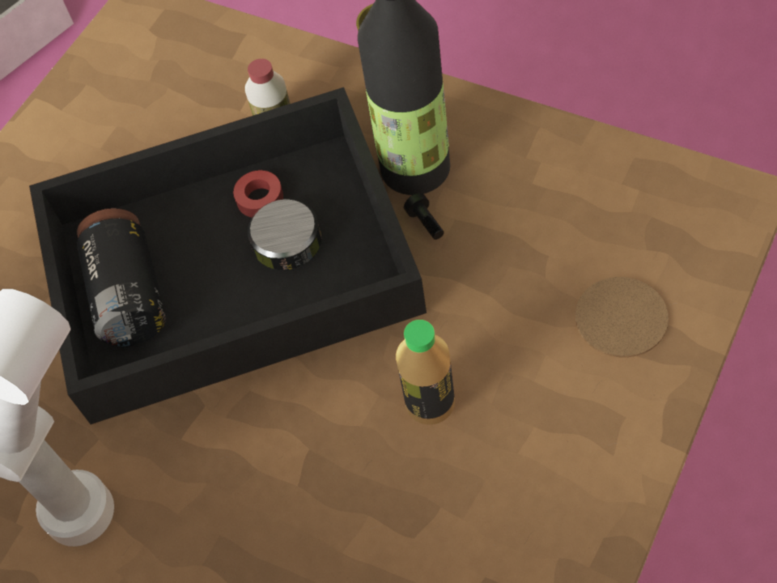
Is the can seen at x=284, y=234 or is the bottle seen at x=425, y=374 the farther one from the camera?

the can

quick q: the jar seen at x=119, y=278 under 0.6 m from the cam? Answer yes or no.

no

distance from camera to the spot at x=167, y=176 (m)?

1.41 m

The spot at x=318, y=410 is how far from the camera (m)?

1.25 m

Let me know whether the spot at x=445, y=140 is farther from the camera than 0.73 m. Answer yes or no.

yes

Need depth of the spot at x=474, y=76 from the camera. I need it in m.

2.62 m

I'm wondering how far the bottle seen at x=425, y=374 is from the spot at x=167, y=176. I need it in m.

0.47 m

